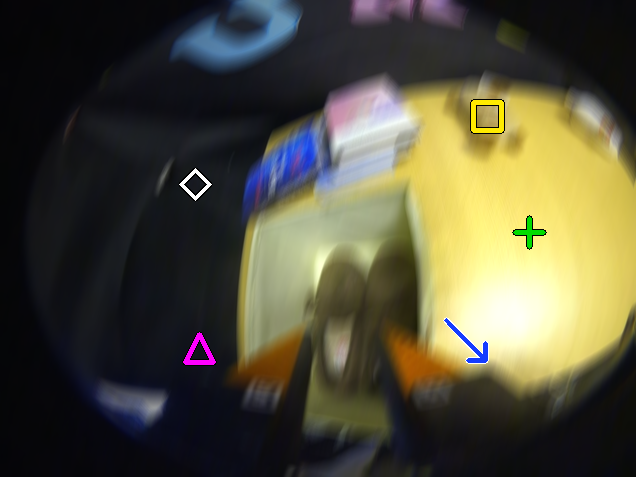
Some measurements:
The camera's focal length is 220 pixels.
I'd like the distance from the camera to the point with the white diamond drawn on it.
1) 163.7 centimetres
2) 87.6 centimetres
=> 2) 87.6 centimetres
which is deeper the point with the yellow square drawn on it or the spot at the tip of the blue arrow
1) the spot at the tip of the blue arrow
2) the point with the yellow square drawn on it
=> 2) the point with the yellow square drawn on it
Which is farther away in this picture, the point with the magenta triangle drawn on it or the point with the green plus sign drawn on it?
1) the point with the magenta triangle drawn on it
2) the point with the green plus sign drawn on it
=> 1) the point with the magenta triangle drawn on it
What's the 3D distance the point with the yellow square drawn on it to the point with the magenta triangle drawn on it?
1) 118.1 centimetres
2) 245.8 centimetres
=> 1) 118.1 centimetres
